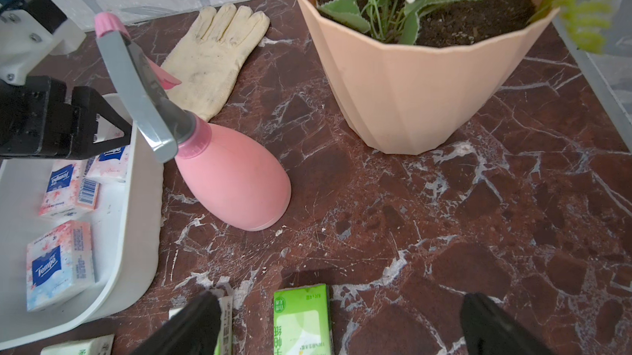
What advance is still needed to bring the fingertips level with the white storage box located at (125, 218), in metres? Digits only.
0.137
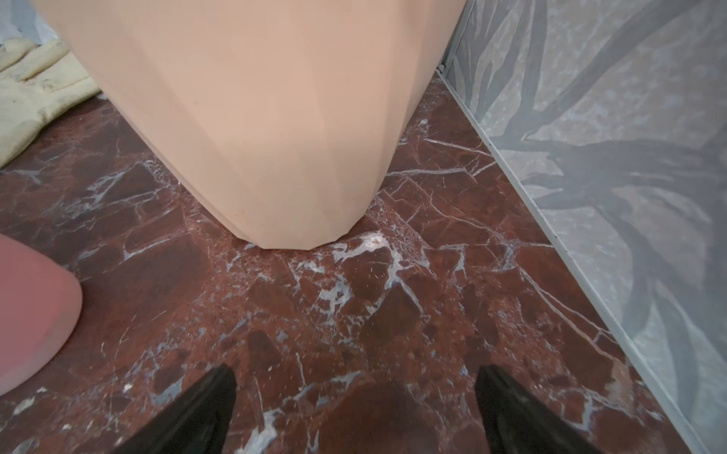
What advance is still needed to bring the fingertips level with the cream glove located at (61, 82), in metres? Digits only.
0.250
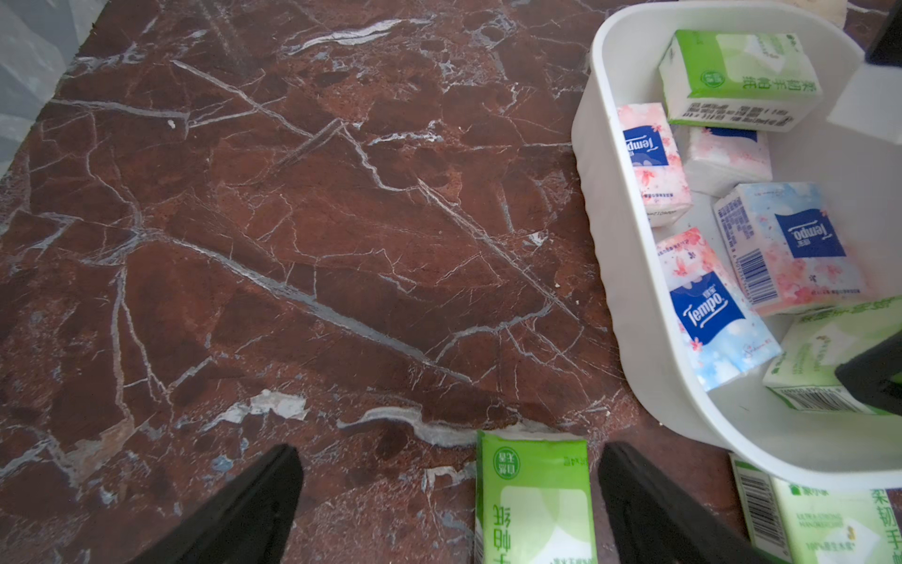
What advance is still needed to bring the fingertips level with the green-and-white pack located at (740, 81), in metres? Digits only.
0.148
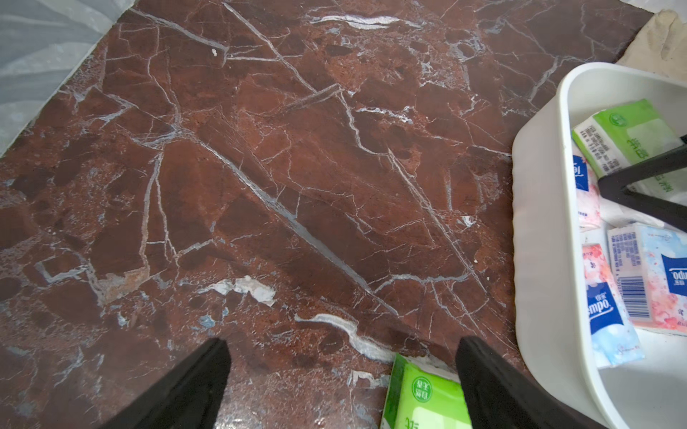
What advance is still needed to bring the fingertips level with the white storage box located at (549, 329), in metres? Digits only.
0.039
